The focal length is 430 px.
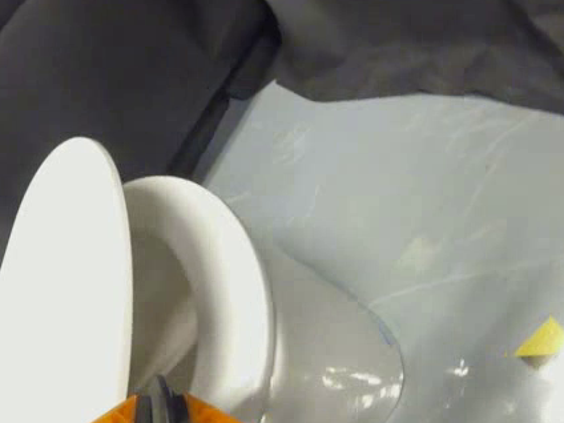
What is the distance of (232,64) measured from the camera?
0.988 meters

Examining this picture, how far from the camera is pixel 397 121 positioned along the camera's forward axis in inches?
22.16

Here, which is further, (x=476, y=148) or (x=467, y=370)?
(x=476, y=148)

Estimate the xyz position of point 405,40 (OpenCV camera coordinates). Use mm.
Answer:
(214, -301, 611)

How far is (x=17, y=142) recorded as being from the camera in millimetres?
706

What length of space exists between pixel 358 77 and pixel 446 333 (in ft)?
1.622

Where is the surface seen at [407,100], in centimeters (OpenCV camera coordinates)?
(18.5, -17.3, 56.6)

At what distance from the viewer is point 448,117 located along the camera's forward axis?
0.508 meters

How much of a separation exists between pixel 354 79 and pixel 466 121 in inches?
10.65

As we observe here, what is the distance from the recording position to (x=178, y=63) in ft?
2.881

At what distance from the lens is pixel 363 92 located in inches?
26.87

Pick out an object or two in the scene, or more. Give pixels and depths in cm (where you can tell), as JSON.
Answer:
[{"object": "shiny grey floor", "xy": [492, 206], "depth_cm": 41.9}, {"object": "seat ring", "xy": [225, 299]}, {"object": "bowl", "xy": [345, 379]}]

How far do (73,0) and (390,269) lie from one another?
0.749 metres

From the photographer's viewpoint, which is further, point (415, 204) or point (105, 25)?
point (105, 25)

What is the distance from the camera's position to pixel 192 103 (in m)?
0.955

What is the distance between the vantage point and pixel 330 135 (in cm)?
63.7

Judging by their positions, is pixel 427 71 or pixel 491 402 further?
pixel 427 71
